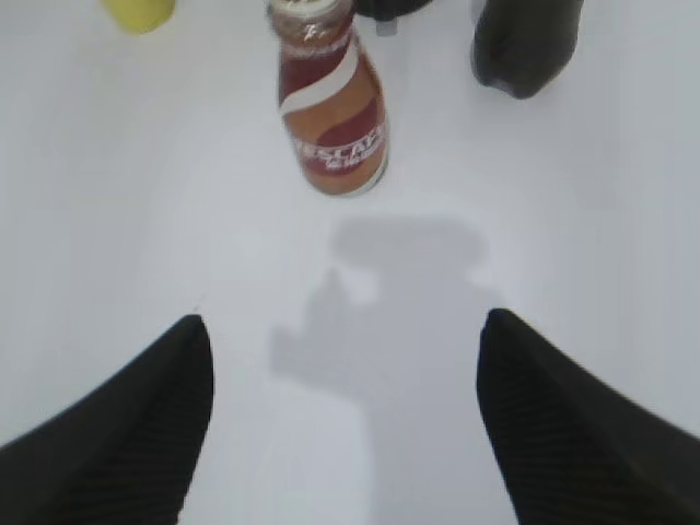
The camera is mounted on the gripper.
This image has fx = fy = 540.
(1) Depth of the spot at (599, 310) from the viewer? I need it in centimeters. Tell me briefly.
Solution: Relative to the camera, the spot at (599, 310) sits at a depth of 29.8 centimeters.
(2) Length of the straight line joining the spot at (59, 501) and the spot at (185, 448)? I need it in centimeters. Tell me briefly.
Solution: The Euclidean distance from the spot at (59, 501) to the spot at (185, 448) measures 4.4 centimeters.
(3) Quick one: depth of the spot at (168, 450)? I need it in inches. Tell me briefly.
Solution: From where the picture was taken, the spot at (168, 450) is about 3.8 inches away.
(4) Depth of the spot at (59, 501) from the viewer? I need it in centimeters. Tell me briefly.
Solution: In camera coordinates, the spot at (59, 501) has a depth of 6.2 centimeters.
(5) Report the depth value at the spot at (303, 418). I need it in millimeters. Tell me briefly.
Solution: Along the camera's viewing axis, the spot at (303, 418) is 295 millimeters out.
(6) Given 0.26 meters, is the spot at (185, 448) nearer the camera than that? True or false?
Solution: true
